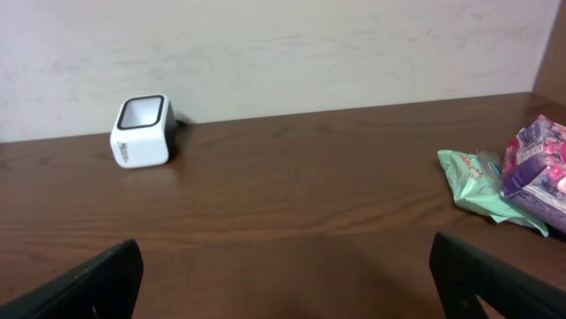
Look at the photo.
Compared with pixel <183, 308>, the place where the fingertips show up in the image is higher.
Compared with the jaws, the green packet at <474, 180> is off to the right.
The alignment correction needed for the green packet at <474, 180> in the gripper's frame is 22.3 centimeters to the right and 8.8 centimeters down.
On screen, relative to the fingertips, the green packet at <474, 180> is higher.
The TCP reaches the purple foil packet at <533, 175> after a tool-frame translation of 24.3 centimeters to the right, 5.8 centimeters down and 17.3 centimeters forward.
